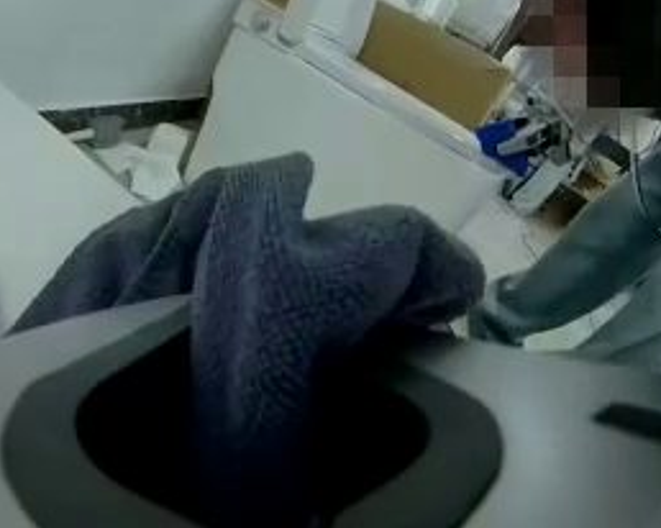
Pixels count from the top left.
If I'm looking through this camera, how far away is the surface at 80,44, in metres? 0.587m.
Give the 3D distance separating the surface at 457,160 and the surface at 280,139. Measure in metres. 0.359m.
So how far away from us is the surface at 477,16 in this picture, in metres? 5.144m.
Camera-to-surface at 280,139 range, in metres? 0.788m.
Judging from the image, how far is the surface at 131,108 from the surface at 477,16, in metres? 6.100m.
